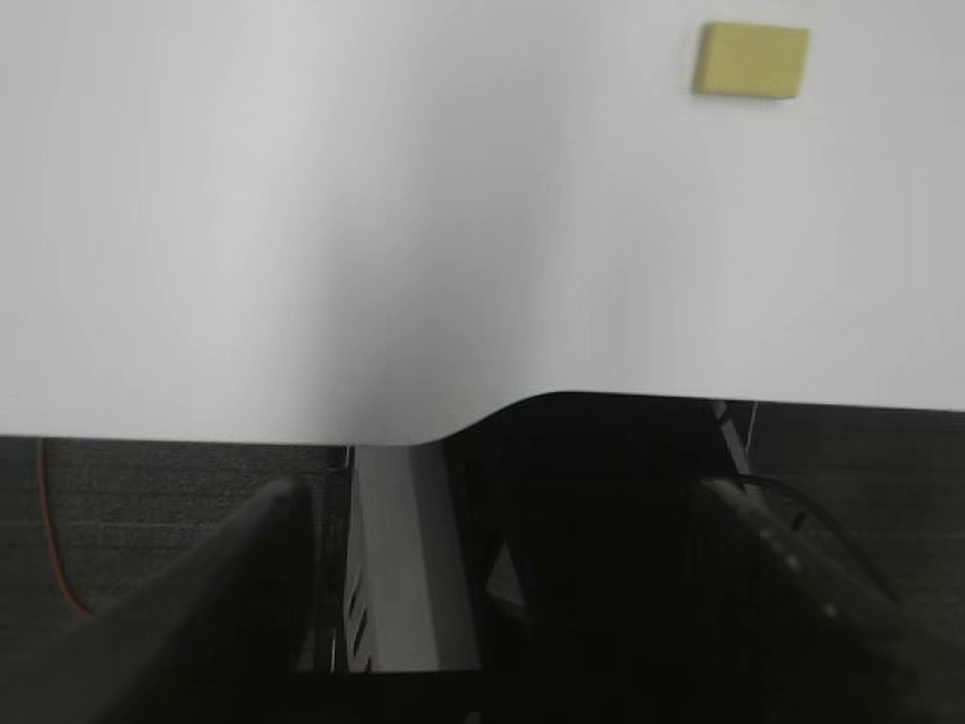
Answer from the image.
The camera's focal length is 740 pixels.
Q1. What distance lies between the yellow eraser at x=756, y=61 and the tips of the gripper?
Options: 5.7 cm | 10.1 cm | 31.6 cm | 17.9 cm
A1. 17.9 cm

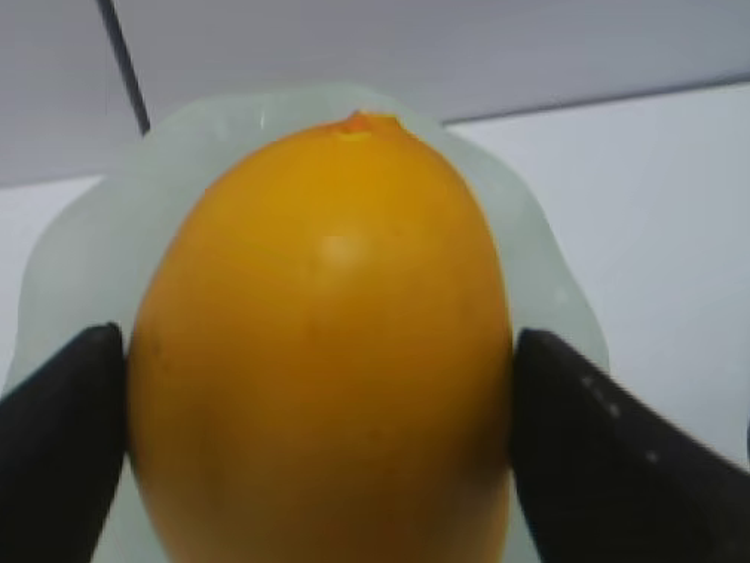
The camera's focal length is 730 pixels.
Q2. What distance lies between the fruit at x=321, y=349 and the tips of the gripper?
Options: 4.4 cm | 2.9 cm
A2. 2.9 cm

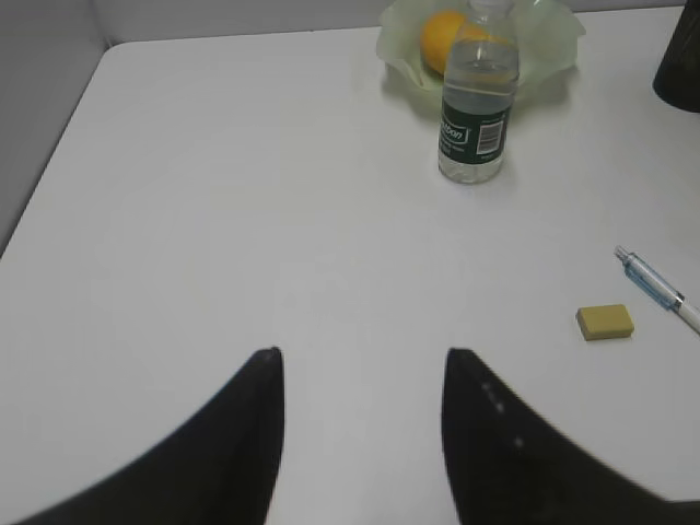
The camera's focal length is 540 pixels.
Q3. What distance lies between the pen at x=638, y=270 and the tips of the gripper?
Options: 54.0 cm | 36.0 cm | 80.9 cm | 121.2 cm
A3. 36.0 cm

